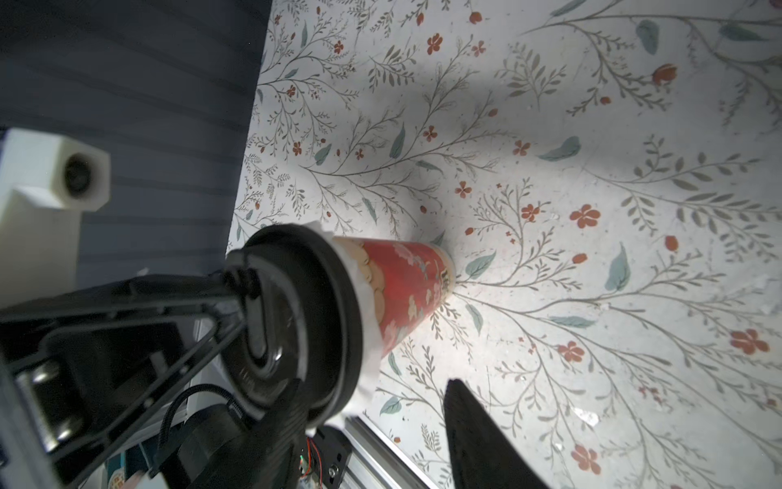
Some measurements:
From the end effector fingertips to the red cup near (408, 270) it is 8.5 centimetres.
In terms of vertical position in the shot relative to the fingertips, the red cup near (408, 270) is further up.
